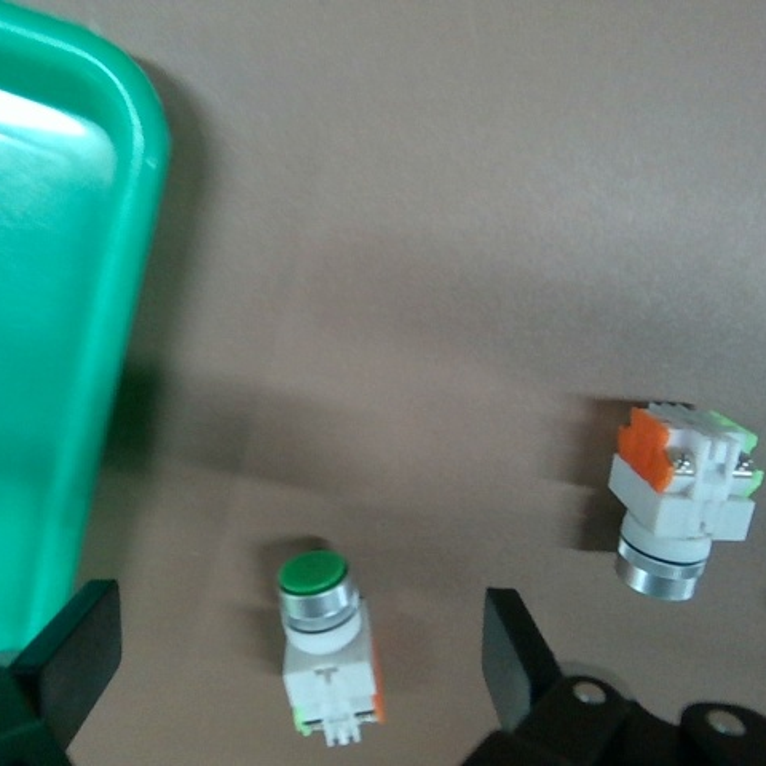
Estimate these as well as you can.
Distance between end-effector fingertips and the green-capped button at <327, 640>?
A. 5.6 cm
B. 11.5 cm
A
